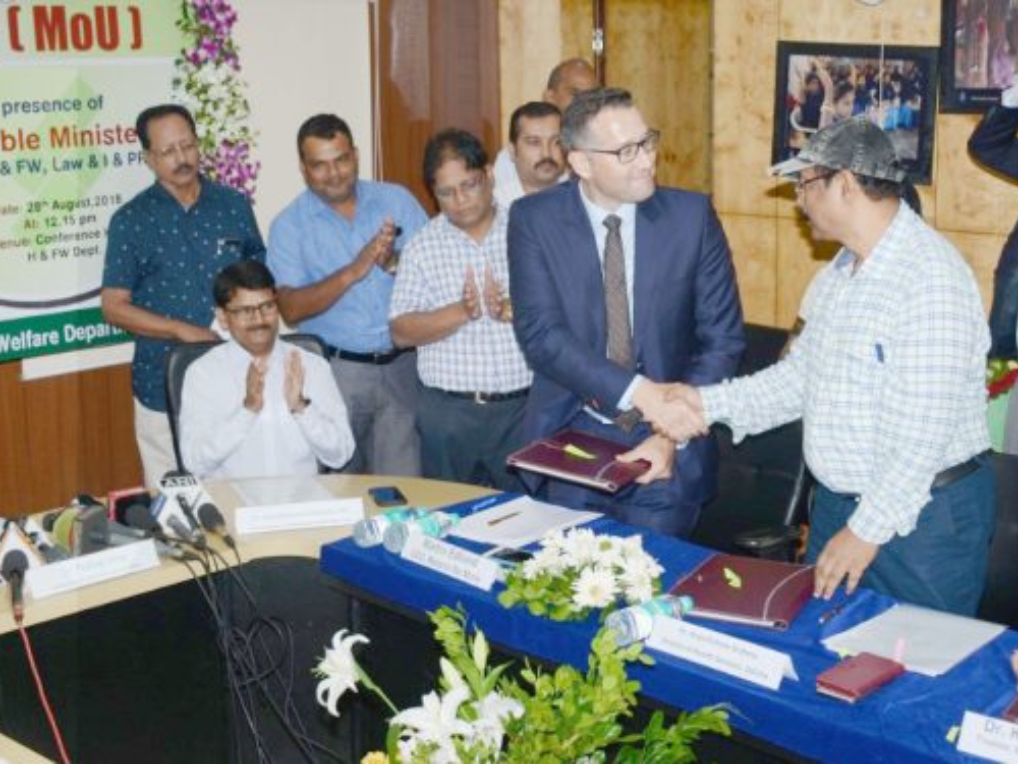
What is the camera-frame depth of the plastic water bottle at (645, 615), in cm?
283.4
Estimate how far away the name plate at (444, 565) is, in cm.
323.6
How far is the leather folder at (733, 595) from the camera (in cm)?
301.8
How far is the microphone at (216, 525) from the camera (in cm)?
360.5
